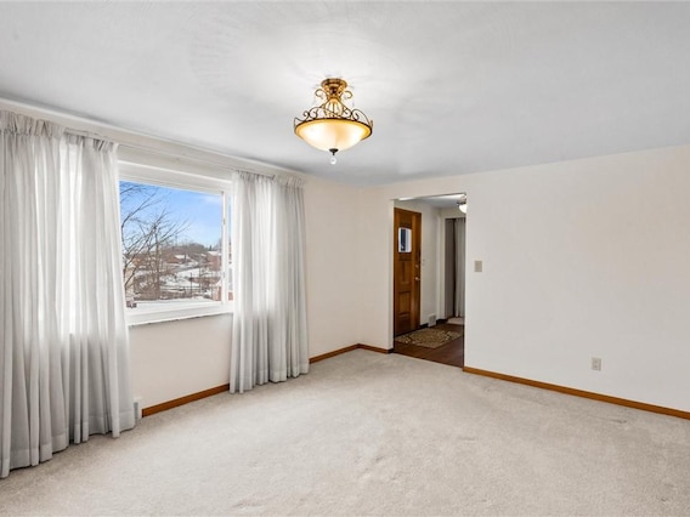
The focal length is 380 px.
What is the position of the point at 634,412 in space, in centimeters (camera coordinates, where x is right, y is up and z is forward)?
(256, -136, 329)

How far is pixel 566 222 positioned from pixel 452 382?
80.2 inches

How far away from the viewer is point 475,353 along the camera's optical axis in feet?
14.4

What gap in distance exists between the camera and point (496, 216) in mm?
4257

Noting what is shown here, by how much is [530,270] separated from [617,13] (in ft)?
9.49

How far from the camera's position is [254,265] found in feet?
13.0

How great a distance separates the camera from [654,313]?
3311 millimetres

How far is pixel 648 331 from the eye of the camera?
334cm

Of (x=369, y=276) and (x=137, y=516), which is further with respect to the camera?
(x=369, y=276)

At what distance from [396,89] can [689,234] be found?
2.90 metres

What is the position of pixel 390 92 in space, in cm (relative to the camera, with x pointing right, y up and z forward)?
(28, 100, 228)

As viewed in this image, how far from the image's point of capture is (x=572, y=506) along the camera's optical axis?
2045mm

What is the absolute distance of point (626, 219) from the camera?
3446 millimetres

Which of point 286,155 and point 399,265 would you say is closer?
point 286,155

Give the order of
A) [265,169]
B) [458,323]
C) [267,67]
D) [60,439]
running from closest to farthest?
[267,67] < [60,439] < [265,169] < [458,323]

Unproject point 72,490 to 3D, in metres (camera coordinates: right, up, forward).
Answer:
(-1.58, -1.35, 2.25)

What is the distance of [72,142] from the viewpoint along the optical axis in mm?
2772

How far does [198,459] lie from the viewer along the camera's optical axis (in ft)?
8.44

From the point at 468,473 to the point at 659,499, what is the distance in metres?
1.03

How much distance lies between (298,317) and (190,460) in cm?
201

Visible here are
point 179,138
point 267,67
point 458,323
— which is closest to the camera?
point 267,67

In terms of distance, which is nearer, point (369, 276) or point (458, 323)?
point (369, 276)

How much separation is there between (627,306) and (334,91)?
3269 mm
